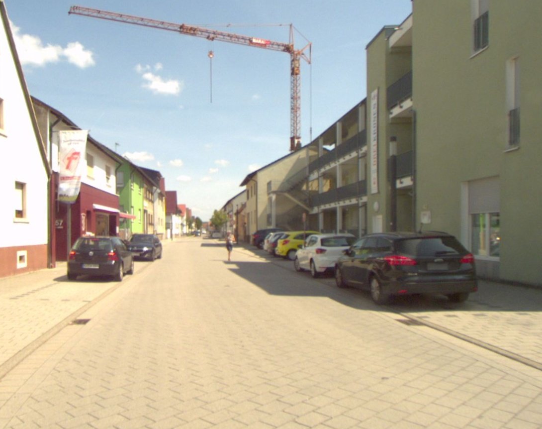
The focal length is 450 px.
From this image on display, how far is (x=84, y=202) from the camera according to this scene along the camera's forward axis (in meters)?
21.5

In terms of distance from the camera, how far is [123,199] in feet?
121

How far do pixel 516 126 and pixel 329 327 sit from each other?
8222mm

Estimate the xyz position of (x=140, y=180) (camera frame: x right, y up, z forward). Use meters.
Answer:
(-13.46, 3.41, 44.28)

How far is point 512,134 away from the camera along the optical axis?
13.7 metres

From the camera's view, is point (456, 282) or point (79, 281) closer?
point (456, 282)

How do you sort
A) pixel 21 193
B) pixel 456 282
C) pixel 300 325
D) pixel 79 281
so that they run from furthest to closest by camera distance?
pixel 21 193, pixel 79 281, pixel 456 282, pixel 300 325

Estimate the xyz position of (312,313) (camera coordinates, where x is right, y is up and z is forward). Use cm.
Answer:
(70, -203, 966)

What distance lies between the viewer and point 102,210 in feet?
84.2

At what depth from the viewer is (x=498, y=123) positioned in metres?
14.1

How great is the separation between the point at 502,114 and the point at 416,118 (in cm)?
478

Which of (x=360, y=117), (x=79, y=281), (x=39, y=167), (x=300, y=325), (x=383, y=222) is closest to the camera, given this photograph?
(x=300, y=325)

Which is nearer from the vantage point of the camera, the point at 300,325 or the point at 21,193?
the point at 300,325

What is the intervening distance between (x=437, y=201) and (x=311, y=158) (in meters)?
29.5

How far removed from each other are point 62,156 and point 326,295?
1185 cm

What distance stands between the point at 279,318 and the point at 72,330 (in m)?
3.86

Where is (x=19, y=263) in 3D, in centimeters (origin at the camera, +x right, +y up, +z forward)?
(-870, -167, 1402)

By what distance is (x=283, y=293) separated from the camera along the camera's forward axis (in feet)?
40.4

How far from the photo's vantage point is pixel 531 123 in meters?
12.9

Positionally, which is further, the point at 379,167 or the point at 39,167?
the point at 379,167

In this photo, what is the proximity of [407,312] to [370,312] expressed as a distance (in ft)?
3.07

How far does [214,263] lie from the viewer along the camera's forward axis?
2260 cm

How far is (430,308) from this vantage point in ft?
35.0
